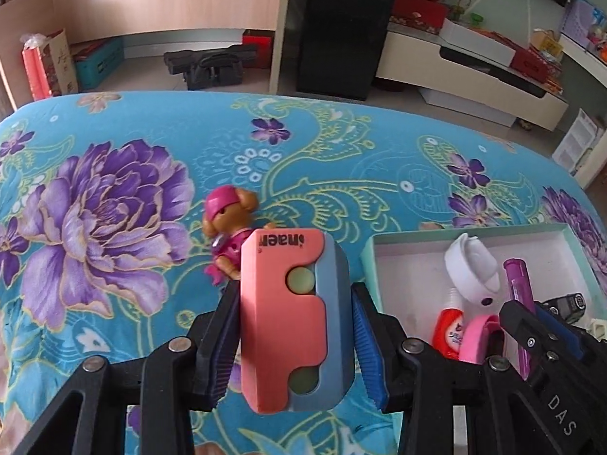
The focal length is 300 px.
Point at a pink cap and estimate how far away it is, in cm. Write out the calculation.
Pixel: (221, 197)
Edge pixels: (204, 210), (236, 189)
Size in pixels = √((236 − 204)² + (210 − 189)²) = 38 px
Actual size ≈ 2.9 cm
Depth = focal length × actual size ÷ size in pixels = 300 × 2.9 ÷ 38 = 22.9 cm
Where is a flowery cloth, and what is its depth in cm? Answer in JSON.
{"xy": [64, 250], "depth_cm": 20.0}
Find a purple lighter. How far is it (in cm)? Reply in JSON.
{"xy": [526, 296], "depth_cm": 13.2}
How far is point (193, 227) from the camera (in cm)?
23.6
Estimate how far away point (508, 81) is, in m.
1.14
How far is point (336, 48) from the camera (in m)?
1.08
